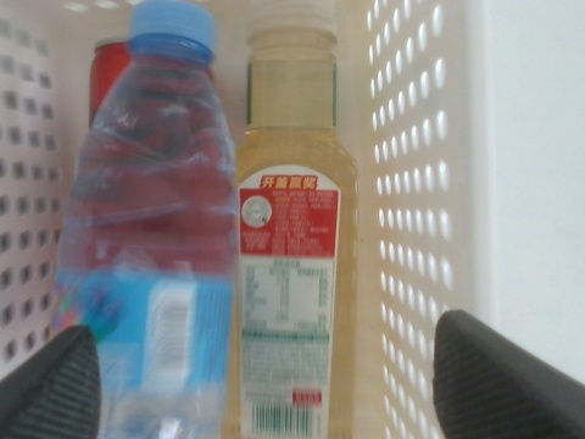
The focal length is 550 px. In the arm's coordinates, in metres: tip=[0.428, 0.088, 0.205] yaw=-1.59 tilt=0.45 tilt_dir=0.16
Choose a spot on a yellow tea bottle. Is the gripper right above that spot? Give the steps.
Yellow tea bottle: pixel (293, 244)
Going straight down, the gripper lands at: (291, 304)
Offset right in the image: about 0.003 m
Offset up in the image: about 0.025 m
Image right, in the arm's axes = (cos(yaw), sin(yaw)) = (cos(-1.59), sin(-1.59)) = (-0.019, -1.000)
Image up, in the arm's axes = (-sin(yaw), cos(yaw)) = (1.000, -0.019)
Move = offset right * image right + offset up * image up = 0.003 * (-0.019, -1.000) + 0.025 * (1.000, -0.019) = (0.025, -0.003) m
Goal = tip + move = (0.428, 0.088) + (0.025, -0.003) = (0.453, 0.085) m
Length of the move = sqrt(0.025^2 + (-0.003)^2) = 0.025 m
Lined up (within 0.02 m)? 0.025 >= 0.02, so no
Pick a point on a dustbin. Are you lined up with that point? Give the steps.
Dustbin: pixel (418, 183)
Going straight down, the gripper lands at: (291, 304)
Offset right in the image: about 0.053 m
Offset up in the image: about 0.047 m
Image right, in the arm's axes = (cos(yaw), sin(yaw)) = (cos(-1.59), sin(-1.59)) = (-0.019, -1.000)
Image up, in the arm's axes = (-sin(yaw), cos(yaw)) = (1.000, -0.019)
Move = offset right * image right + offset up * image up = 0.053 * (-0.019, -1.000) + 0.047 * (1.000, -0.019) = (0.046, -0.054) m
Goal = tip + move = (0.428, 0.088) + (0.046, -0.054) = (0.474, 0.034) m
Length of the move = sqrt(0.046^2 + (-0.054)^2) = 0.071 m
Lined up (within 0.02 m)? 0.071 >= 0.02, so no
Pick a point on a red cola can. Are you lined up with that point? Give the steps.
Red cola can: pixel (113, 73)
Going straight down, the gripper lands at: (291, 304)
Offset right in the image: about -0.066 m
Offset up in the image: about 0.096 m
Image right, in the arm's axes = (cos(yaw), sin(yaw)) = (cos(-1.59), sin(-1.59)) = (-0.019, -1.000)
Image up, in the arm's axes = (-sin(yaw), cos(yaw)) = (1.000, -0.019)
Move = offset right * image right + offset up * image up = -0.066 * (-0.019, -1.000) + 0.096 * (1.000, -0.019) = (0.097, 0.064) m
Goal = tip + move = (0.428, 0.088) + (0.097, 0.064) = (0.525, 0.152) m
Length of the move = sqrt(0.097^2 + 0.064^2) = 0.116 m
Lined up (within 0.02 m)? 0.116 >= 0.02, so no
